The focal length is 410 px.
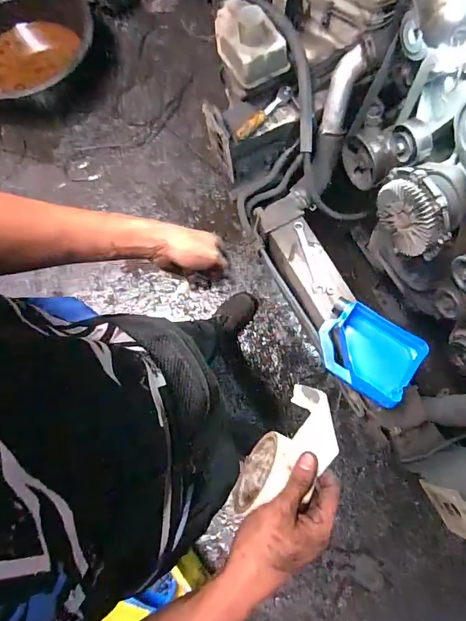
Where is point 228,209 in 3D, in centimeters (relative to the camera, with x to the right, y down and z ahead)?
(-0.4, -39.5, 164.4)

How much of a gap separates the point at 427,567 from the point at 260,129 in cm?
141.7

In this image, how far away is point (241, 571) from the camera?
0.343m

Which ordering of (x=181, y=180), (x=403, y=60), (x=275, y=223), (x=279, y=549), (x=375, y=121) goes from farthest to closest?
(x=181, y=180) > (x=275, y=223) > (x=375, y=121) > (x=403, y=60) > (x=279, y=549)

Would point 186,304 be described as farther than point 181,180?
No

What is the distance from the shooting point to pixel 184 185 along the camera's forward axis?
1.711 metres

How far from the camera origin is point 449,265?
0.773 m

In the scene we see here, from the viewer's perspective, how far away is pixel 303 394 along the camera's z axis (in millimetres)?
372

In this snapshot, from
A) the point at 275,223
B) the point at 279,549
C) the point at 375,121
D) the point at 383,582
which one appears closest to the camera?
the point at 279,549

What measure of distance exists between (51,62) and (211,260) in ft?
5.661

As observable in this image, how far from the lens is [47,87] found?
1.715 m

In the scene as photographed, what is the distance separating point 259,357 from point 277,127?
0.773 metres

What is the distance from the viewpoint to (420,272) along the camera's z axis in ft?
2.757

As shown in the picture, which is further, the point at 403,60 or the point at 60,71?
the point at 60,71

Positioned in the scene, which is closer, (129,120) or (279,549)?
(279,549)

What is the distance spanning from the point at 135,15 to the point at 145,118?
483 mm

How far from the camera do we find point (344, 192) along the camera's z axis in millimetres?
1007

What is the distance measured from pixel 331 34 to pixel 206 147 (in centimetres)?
76.6

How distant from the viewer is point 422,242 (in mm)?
686

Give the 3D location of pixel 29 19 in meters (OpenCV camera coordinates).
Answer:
(-0.819, -1.201, 1.875)

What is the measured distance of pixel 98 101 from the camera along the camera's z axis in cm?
177.6

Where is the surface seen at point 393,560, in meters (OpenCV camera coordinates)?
(0.534, 0.826, 1.258)

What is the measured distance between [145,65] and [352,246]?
1209mm
